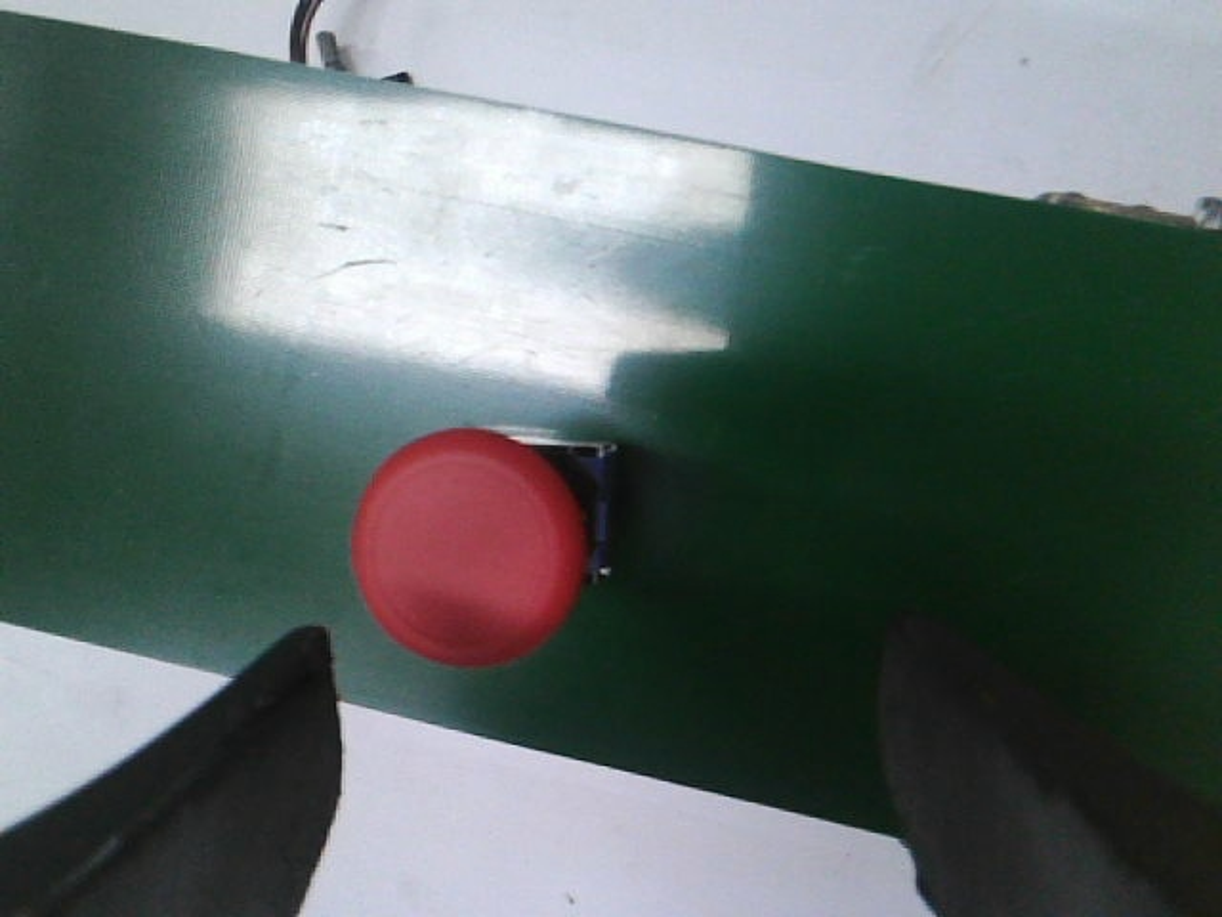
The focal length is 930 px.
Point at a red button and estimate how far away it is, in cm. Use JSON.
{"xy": [468, 533], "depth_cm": 14.0}
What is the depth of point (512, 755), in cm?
29.3
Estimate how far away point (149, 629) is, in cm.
23.0
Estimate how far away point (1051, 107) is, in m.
0.268
